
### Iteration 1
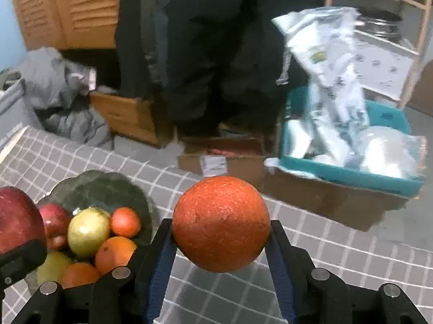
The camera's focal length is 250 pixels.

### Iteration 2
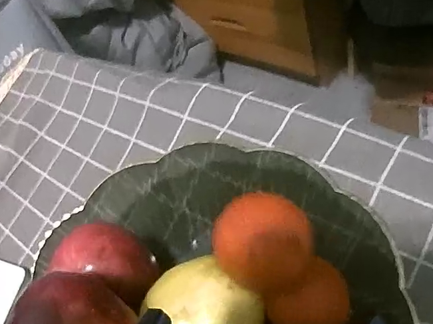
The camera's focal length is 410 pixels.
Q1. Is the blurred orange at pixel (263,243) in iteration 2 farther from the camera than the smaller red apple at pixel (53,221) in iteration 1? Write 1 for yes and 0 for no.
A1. 0

